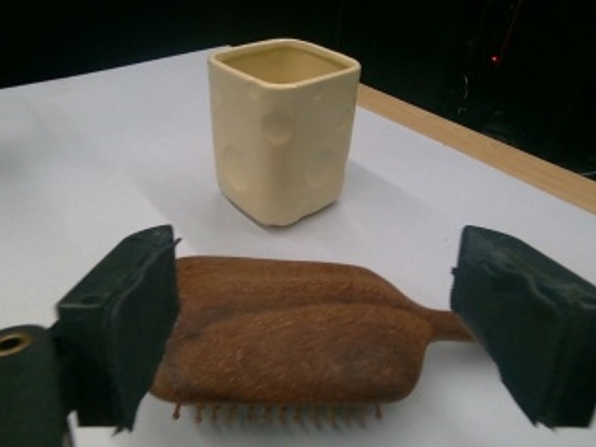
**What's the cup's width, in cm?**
approx. 9.6 cm

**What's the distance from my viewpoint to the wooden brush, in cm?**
approx. 17.7 cm

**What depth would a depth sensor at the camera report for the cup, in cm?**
approx. 26.3 cm

